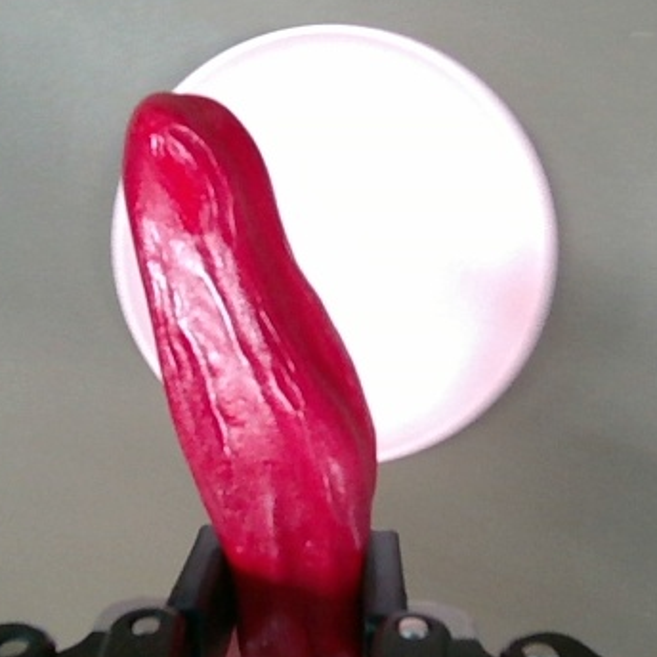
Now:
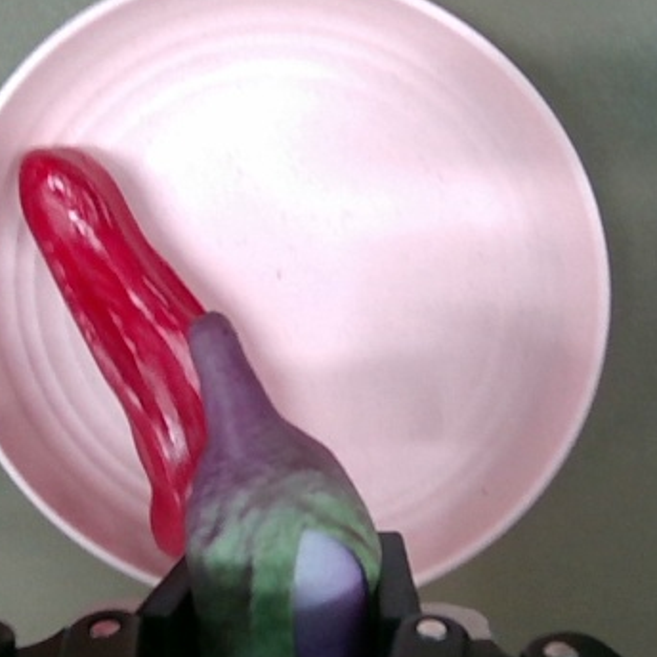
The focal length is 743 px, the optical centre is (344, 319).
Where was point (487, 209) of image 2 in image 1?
[486, 246]
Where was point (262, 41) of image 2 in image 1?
[393, 87]
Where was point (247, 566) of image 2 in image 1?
moved
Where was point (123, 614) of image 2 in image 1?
on the gripper
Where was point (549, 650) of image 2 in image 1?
on the gripper
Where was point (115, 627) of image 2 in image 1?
on the gripper
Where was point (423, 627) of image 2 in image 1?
on the gripper
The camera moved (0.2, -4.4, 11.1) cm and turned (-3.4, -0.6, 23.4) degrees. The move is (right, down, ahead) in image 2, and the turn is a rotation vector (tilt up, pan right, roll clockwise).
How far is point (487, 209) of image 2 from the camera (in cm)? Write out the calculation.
In image 1: (486, 246)
Lens distortion: small
With the camera's turn undone = (486, 246) rotated by (3.4, 0.6, -23.4) degrees = (445, 149)
Shift in y = 149 - 209 = -60 px
Pixels from centre = 149 - 319 = -170 px
Depth = (focal length * move down - pixels from centre * move ahead) / shift = (743 * (-4.4) - (-170) * 11.1) / (-60) = (-3269.2 - (-1887)) / (-60) = -1382.2 / (-60) = 23.0 cm
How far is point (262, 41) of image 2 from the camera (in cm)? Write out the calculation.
In image 1: (393, 87)
Lens distortion: small
With the camera's turn undone = (393, 87) rotated by (3.4, 0.6, -23.4) degrees = (294, 37)
Shift in x = 294 - 262 = 32 px
Pixels from centre = 294 - 344 = -50 px
Depth = (focal length * move right - pixels from centre * move ahead) / shift = (743 * 0.2 - (-50) * 11.1) / 32 = (148.6 - (-555)) / 32 = 703.6 / 32 = 22.0 cm
